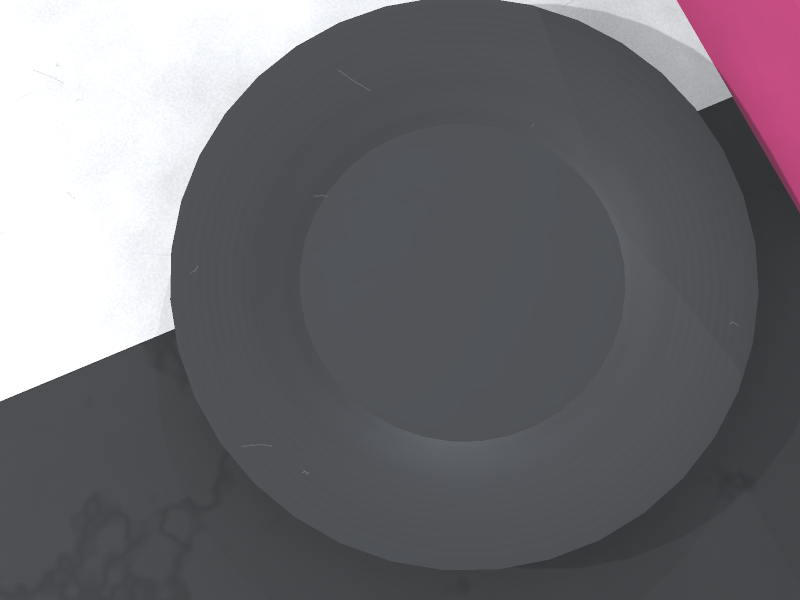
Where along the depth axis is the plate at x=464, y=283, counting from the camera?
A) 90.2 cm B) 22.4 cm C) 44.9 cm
C)
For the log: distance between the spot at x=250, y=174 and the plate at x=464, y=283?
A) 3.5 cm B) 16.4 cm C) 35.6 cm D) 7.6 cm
D)
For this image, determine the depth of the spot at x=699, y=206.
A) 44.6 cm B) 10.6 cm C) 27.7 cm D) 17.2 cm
A)
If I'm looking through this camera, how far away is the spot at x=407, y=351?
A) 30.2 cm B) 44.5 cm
B)
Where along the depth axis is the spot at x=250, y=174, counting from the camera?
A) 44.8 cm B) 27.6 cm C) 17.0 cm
A)
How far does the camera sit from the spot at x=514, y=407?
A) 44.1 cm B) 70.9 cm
A)
